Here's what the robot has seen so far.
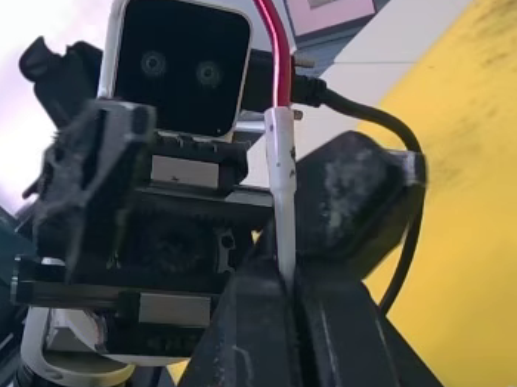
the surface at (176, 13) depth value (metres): 0.185
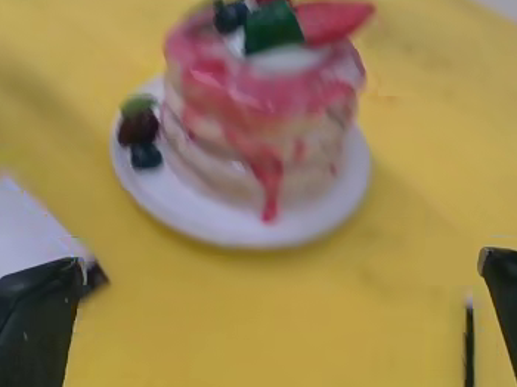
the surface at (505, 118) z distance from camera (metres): 0.341
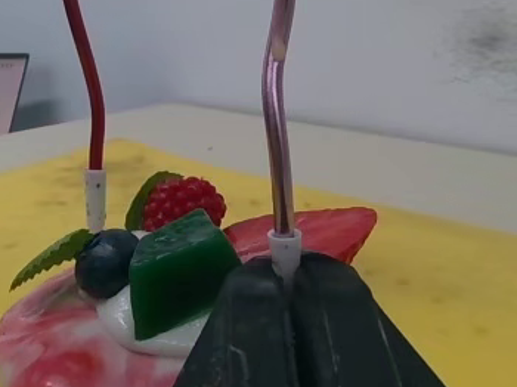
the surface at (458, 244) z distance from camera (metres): 0.336
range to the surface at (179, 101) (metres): 0.876
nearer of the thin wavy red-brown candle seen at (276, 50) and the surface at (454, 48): thin wavy red-brown candle seen at (276, 50)
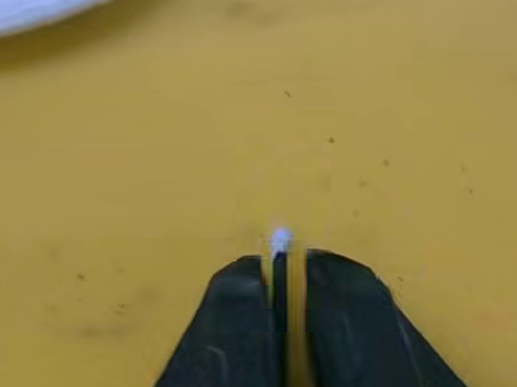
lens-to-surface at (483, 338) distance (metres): 0.097
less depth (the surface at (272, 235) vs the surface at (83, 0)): surface at (272, 235)
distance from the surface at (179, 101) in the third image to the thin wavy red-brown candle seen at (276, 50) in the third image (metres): 0.802
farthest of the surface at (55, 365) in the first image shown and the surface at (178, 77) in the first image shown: surface at (55, 365) in the first image shown
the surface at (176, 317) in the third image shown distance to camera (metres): 0.105
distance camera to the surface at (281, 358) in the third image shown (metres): 0.066
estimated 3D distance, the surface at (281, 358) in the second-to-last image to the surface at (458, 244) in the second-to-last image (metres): 0.293
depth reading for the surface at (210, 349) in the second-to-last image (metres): 0.070
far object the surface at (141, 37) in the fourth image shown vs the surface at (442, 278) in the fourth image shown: surface at (141, 37) in the fourth image shown
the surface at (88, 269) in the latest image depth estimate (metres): 0.110
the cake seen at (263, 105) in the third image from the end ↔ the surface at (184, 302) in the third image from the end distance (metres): 0.083
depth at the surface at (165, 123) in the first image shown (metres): 0.193
